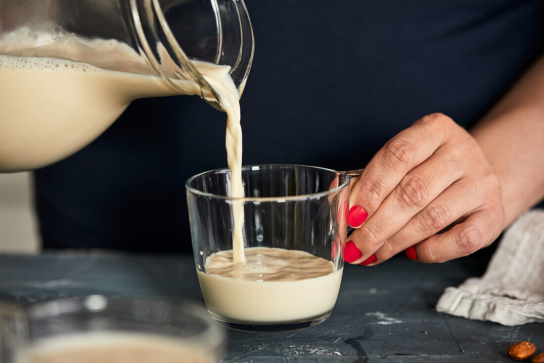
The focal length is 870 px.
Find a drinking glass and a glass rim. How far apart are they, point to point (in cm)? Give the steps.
Drinking glass: at (270, 226), depth ≈ 46.6 cm
Glass rim: at (268, 198), depth ≈ 44.8 cm
Offset in the image plane ≈ 1.5 cm
Depth offset = 46.6 - 44.8 = 1.8 cm
Total distance = √(offset in the image plane² + depth offset²) = √(1.5² + 1.8²) = 2.3 cm
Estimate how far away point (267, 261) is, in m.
0.47
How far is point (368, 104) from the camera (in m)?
0.65
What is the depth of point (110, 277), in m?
0.58
